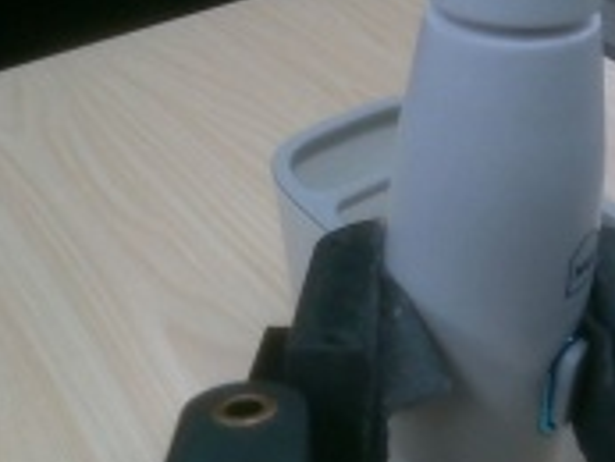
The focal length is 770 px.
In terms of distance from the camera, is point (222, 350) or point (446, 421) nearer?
point (446, 421)

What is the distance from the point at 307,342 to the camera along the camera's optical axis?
0.07 meters

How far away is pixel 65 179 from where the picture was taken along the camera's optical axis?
45.0 cm

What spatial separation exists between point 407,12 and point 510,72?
1.753 feet

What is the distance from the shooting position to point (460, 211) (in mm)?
81

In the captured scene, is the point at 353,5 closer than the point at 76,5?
Yes

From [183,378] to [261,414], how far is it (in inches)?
10.80

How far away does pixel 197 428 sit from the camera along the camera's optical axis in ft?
0.23

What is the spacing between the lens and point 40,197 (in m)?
0.44

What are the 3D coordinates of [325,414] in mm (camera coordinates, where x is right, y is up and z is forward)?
(2, -18, 74)

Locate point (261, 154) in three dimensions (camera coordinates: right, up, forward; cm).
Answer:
(-2.6, 4.5, 45.8)

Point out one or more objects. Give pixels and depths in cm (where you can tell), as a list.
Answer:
- tub (339, 168)
- toothbrush (499, 232): 8.0 cm

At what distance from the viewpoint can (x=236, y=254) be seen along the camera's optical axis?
39.4cm

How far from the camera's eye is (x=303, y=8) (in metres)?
0.59

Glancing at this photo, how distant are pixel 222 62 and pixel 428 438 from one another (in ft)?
1.55

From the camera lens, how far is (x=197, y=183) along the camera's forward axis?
0.44 m

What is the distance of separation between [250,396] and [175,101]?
45.1 cm

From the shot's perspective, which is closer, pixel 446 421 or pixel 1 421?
pixel 446 421
